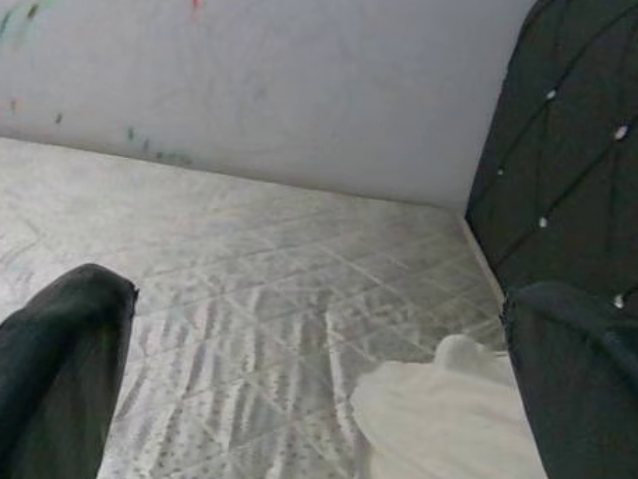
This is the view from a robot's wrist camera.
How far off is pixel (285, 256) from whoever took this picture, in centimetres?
around 104.3 cm
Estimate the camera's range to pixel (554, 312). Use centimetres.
around 8.9 cm
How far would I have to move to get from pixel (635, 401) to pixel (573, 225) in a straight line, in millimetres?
around 834 mm
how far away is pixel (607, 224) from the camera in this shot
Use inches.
around 29.6 in
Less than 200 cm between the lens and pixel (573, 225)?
yes
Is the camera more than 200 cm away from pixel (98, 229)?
no
